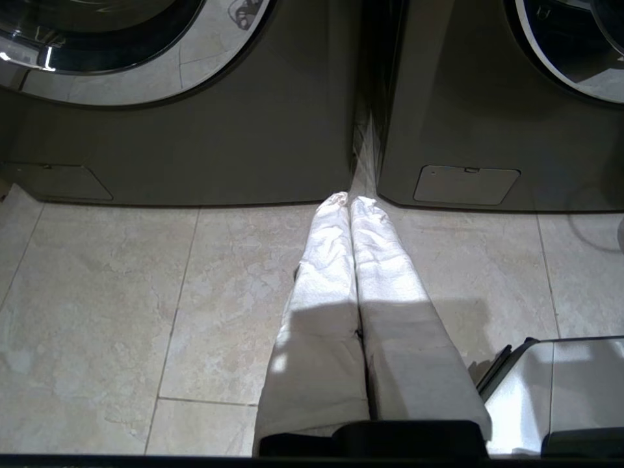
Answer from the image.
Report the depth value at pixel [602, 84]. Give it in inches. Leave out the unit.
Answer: 20.9
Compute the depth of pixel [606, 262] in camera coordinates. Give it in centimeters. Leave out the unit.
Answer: 78.7
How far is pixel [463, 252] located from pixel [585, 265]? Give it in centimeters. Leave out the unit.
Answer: 22.4
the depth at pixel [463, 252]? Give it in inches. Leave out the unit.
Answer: 32.1
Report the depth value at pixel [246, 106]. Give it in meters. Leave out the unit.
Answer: 0.626
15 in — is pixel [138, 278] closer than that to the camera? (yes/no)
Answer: no
